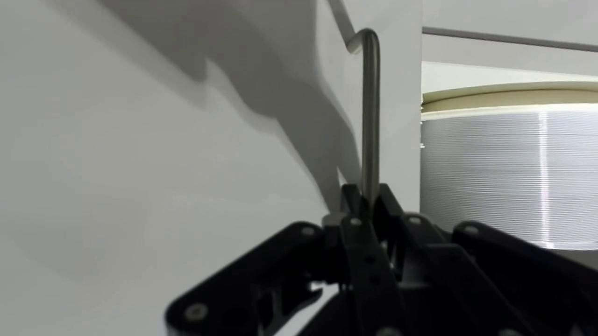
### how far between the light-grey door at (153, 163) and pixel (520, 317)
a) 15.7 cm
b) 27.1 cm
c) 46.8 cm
a)

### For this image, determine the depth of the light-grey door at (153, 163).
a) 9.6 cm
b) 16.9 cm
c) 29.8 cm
b)

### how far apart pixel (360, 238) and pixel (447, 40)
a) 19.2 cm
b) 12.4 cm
a)

